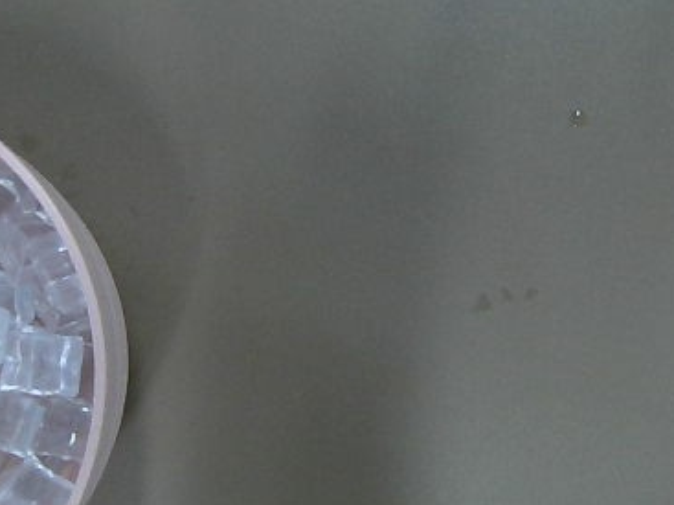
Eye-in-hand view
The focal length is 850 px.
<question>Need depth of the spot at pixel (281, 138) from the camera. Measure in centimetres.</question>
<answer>Depth: 37.1 cm.</answer>
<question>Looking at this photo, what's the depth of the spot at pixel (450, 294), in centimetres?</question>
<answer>The spot at pixel (450, 294) sits about 35.9 cm away.</answer>
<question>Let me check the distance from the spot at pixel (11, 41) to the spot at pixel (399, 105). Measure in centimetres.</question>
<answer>About 17.4 cm, straight-line.</answer>
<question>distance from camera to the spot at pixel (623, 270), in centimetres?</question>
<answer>35.0 cm.</answer>
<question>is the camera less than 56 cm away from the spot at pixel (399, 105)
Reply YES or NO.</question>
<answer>YES</answer>
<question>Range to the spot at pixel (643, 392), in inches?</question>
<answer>I'd estimate 13.6 in.</answer>
